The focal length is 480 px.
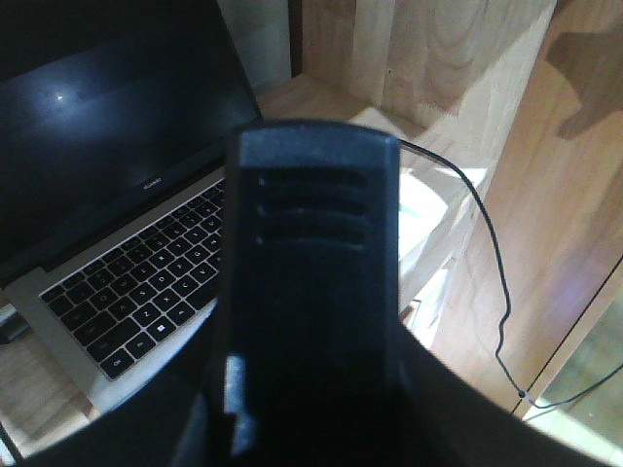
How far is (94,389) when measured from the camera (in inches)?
13.56

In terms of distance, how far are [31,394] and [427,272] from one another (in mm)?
408

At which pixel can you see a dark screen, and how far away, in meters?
(108,127), 0.438 meters

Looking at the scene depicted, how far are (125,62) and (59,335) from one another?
24.2cm

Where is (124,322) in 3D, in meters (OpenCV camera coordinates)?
(-0.138, 0.087, 0.383)

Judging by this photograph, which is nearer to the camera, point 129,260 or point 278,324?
point 278,324

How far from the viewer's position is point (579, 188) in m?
0.626

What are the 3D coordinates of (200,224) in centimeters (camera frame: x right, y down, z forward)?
(-9.4, 1.1, 46.0)

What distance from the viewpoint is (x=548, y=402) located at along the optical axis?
113.6 cm

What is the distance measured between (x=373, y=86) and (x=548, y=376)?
63.9cm

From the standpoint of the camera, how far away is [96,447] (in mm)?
61

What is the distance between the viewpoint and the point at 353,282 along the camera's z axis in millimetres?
87

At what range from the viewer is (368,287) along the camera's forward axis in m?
0.088

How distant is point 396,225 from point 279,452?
1.80 inches

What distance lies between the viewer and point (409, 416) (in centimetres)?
7.5

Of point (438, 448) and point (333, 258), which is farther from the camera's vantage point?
point (333, 258)

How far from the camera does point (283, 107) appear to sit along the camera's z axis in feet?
2.078

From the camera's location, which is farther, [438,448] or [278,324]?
[278,324]
